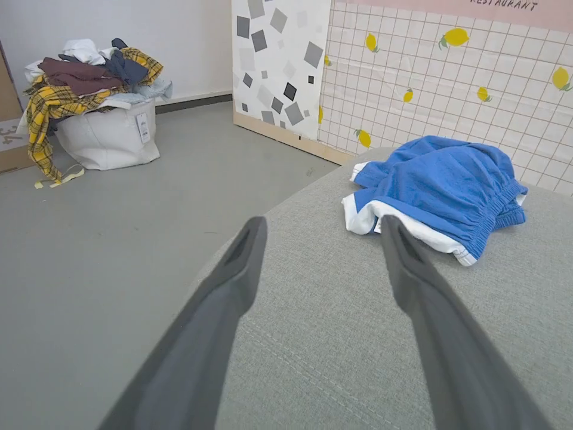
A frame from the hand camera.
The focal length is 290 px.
Input: Does the garment at (88, 78) have a width larger than 0.2m? Yes or no?
Output: no
Input: Measured from the camera's view, what's the offset of the small white label at (141, 117) from the garment at (88, 78) in left/right, up/down and forward/back? In m, please. Use signs: + is left and down and forward.
Output: (-0.095, 0.087, 0.152)
